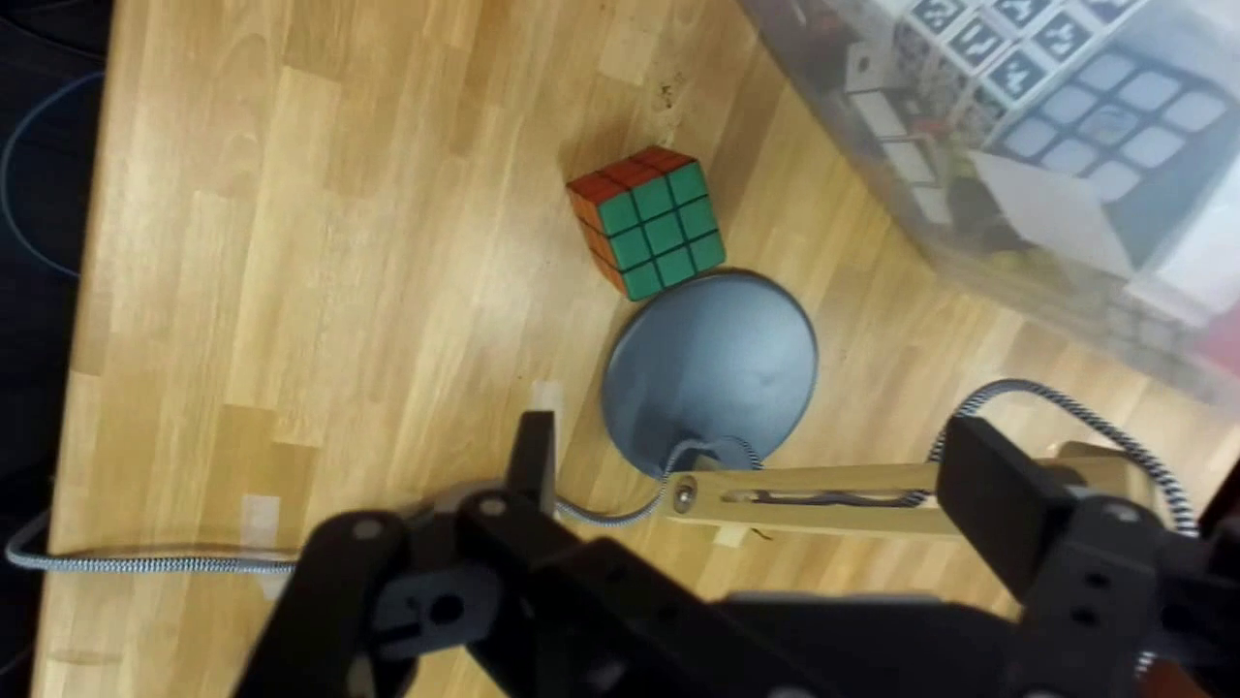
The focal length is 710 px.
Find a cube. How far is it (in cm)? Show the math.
Pixel: (643, 209)
Edge pixels: (624, 160), (676, 283)
Apparent span = √((676 − 624)² + (283 − 160)²) = 134 px
Physical span ≈ 6.9 cm
Distance = focal length × physical span / apparent span = 710 × 6.9 / 134 = 36.6 cm
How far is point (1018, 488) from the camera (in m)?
0.130
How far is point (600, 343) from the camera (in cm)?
42.2
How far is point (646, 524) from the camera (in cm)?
48.1
